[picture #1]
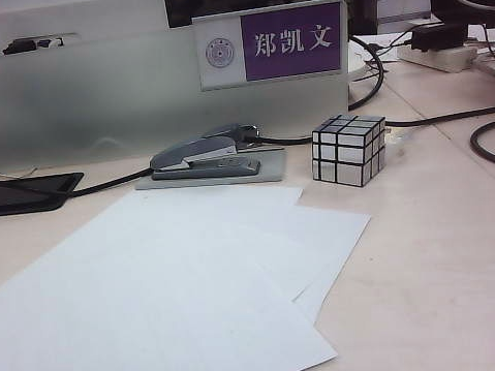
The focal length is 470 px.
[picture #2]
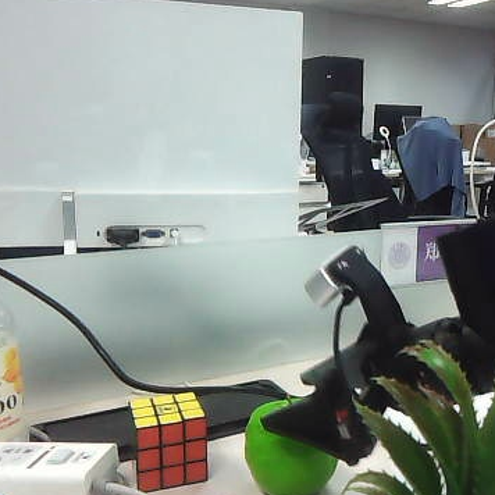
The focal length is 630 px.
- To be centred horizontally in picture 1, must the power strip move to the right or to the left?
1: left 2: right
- 1: left
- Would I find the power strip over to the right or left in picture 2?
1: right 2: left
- 2: left
